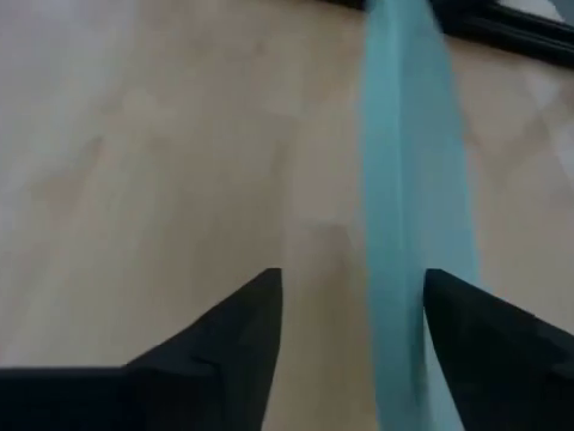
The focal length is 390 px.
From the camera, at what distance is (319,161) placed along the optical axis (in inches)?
11.95

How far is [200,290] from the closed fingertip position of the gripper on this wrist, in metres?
0.143

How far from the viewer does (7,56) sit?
31.0cm

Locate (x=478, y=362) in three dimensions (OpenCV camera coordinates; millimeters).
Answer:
(38, 29, 73)

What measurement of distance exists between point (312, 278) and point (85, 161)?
169 millimetres

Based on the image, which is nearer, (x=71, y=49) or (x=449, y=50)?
(x=71, y=49)

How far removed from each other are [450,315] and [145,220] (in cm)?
20.8

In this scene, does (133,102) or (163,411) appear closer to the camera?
(163,411)

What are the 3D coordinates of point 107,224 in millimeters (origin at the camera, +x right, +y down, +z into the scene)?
(-109, 6, 245)

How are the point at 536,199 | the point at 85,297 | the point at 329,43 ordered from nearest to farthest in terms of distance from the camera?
1. the point at 85,297
2. the point at 536,199
3. the point at 329,43

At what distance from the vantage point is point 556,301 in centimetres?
26.5

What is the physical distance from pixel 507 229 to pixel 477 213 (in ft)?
0.087

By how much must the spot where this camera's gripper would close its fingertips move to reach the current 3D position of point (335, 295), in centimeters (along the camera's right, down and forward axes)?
(1.1, 3.0, 13.4)

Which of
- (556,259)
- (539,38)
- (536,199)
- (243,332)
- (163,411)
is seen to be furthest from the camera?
(539,38)

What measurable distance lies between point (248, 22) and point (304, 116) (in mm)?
138

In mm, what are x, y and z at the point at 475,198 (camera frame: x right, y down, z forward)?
(157, -14, 309)

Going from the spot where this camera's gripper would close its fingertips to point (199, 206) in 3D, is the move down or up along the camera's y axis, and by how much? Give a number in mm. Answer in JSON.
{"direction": "up", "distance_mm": 26}

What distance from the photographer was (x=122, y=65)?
1.072 ft

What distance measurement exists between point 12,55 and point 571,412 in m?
0.389

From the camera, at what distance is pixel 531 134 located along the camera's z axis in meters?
0.372

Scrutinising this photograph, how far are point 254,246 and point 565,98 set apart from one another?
41.6 cm

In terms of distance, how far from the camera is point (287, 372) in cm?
21.2

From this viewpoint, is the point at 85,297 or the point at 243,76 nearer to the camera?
the point at 85,297

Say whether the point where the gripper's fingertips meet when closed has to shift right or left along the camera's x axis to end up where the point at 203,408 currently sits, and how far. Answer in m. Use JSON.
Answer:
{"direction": "left", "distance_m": 0.031}

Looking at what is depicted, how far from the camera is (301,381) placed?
210 millimetres

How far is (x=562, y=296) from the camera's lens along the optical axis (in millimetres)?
268

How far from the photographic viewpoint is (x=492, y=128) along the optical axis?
366 mm
